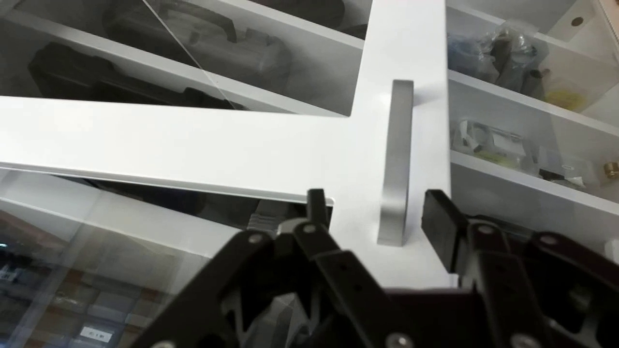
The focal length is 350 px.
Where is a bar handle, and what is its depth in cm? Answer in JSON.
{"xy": [399, 162], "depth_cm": 18.0}
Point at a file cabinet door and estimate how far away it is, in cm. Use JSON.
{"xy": [203, 145], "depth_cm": 22.9}
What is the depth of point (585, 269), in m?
0.104
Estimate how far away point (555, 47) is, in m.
0.860
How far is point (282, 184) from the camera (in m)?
0.207
